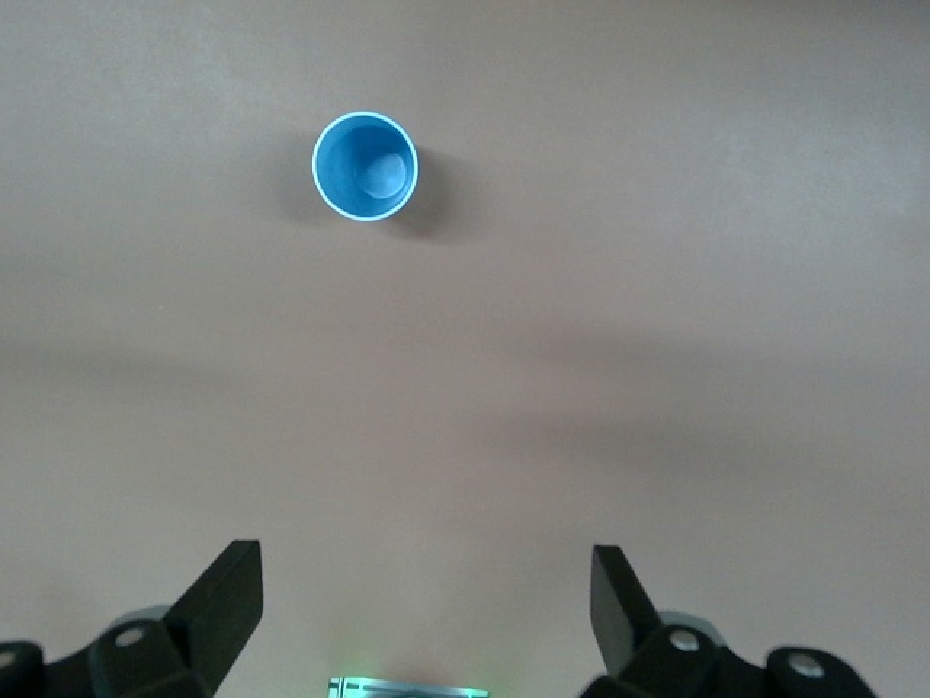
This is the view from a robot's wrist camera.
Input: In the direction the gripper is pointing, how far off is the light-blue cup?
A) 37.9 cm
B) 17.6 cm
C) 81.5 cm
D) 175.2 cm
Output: A
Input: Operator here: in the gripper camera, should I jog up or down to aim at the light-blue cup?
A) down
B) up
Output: B
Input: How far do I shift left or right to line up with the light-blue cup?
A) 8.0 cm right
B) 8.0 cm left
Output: B
